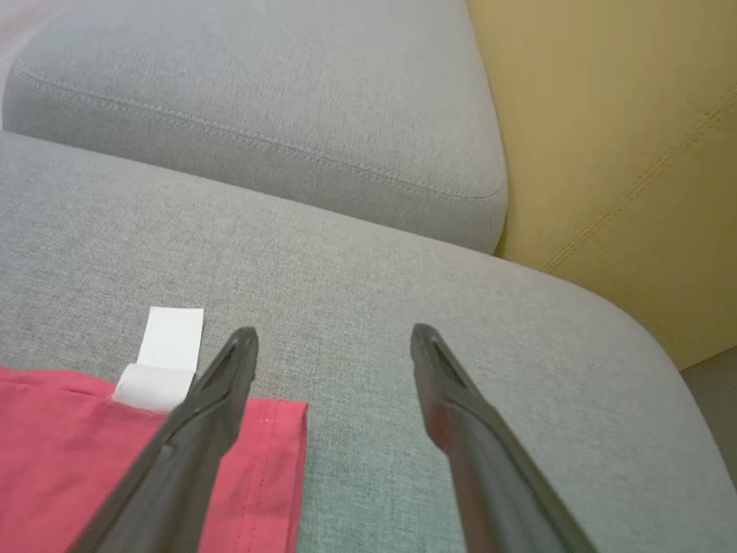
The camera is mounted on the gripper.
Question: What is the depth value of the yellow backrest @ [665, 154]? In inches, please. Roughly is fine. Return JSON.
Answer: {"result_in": 13}

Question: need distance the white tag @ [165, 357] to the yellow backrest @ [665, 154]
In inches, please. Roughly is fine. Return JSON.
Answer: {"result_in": 15}

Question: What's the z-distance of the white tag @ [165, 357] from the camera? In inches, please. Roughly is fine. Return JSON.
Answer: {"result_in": 6}

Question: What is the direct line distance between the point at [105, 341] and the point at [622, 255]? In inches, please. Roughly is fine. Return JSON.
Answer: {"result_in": 17}

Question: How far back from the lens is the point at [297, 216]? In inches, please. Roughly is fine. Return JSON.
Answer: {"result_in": 11}

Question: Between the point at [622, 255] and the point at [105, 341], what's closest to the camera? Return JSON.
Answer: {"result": "point at [105, 341]"}

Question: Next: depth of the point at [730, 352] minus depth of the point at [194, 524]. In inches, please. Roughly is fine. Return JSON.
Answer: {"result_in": 17}

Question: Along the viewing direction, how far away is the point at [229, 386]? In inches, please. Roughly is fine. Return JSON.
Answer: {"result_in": 3}

